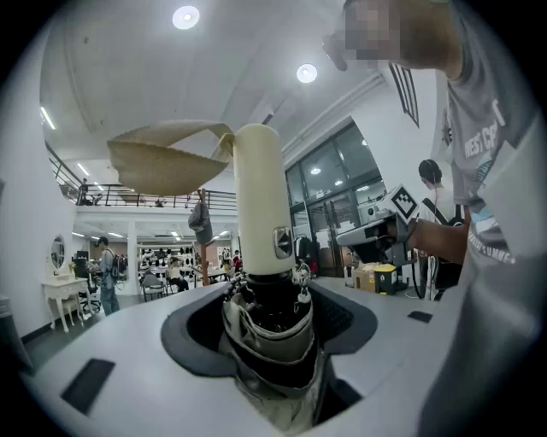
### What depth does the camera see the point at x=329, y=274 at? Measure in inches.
144.6 inches

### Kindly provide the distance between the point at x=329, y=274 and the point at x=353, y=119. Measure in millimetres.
4726 millimetres

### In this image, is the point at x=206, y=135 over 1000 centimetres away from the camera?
No

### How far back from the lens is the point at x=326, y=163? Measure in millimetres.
3915 millimetres

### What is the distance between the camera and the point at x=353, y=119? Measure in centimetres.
272.3 centimetres

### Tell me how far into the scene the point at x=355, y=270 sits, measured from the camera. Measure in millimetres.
2382 millimetres

